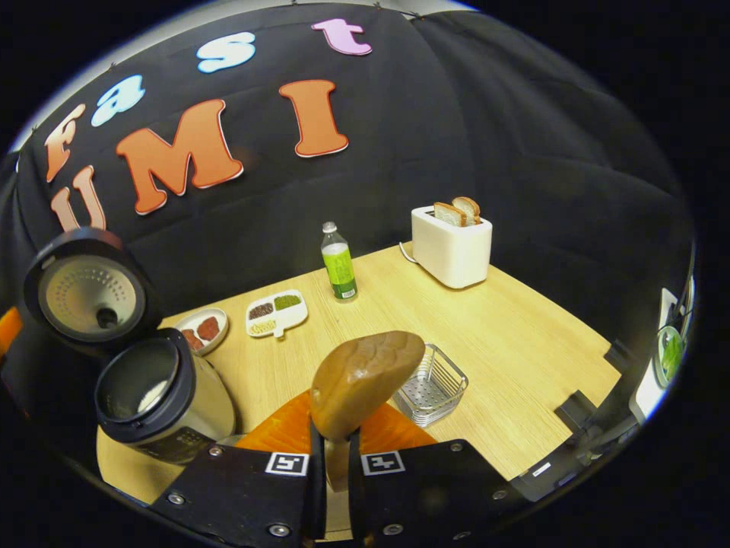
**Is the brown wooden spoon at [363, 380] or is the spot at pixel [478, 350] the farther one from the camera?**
the spot at pixel [478, 350]

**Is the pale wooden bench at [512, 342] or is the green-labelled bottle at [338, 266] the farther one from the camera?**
the green-labelled bottle

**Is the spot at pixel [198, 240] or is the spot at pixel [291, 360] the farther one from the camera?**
the spot at pixel [198, 240]

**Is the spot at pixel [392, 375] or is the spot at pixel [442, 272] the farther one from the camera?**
the spot at pixel [442, 272]

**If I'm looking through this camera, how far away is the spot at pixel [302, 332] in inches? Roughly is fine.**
around 19 in

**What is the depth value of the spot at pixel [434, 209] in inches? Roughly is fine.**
around 22 in

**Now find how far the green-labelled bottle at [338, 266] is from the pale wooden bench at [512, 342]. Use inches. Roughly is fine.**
around 15 in

